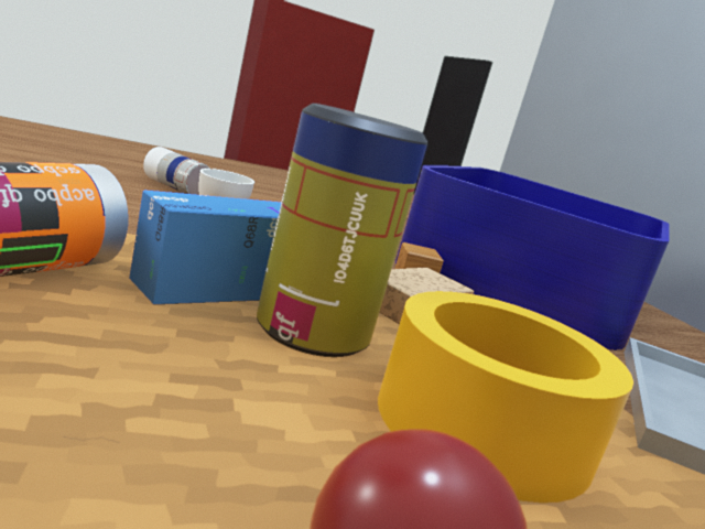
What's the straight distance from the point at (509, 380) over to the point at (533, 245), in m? 0.252
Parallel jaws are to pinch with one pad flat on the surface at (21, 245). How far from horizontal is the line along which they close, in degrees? 7
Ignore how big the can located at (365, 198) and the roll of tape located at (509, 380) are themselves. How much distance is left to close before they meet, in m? 0.024
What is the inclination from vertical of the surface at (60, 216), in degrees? 20
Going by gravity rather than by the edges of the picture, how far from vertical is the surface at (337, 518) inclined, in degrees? 23
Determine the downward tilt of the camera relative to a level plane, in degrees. 16
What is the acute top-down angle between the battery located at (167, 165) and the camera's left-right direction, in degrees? 33
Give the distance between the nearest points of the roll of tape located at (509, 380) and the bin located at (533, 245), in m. 0.146
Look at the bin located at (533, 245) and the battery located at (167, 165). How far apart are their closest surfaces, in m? 0.197
